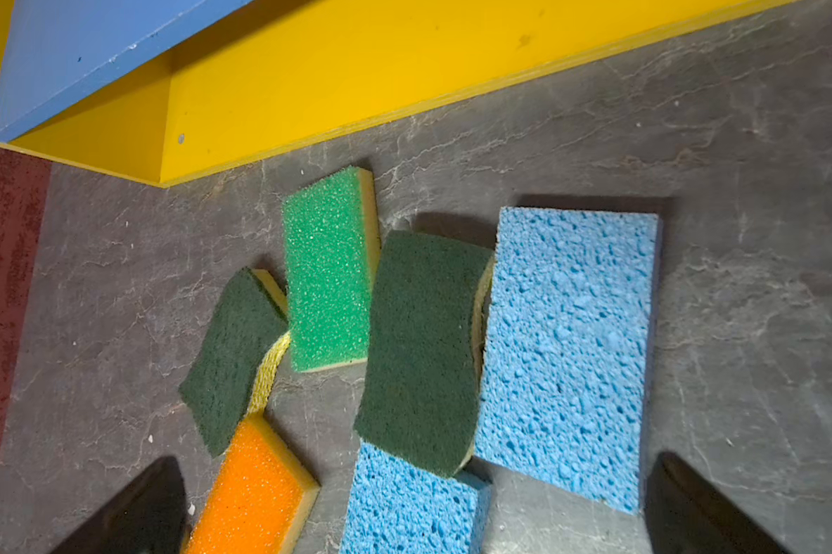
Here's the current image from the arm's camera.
<question>Which direction in the image, down or up, should the light blue sponge seen at column 568, row 325 be moved toward the yellow sponge seen at column 264, row 493?</question>
<answer>Down.</answer>
<question>Is the light blue sponge seen at column 568, row 325 too wide for gripper fingers that max out at 1 in?</question>
<answer>Yes.</answer>
<question>Determine if the yellow sponge seen at column 264, row 493 sits right or left of the light blue sponge seen at column 568, row 325 in the picture.</question>
<answer>Left.</answer>
<question>Is the light blue sponge seen at column 568, row 325 to the right of the green sponge seen at column 423, row 375 or to the left of it, in the image?</question>
<answer>Right.</answer>
<question>In screen terms, is the green sponge seen at column 423, row 375 up or down from the yellow sponge seen at column 264, row 493?</question>
<answer>Up.</answer>
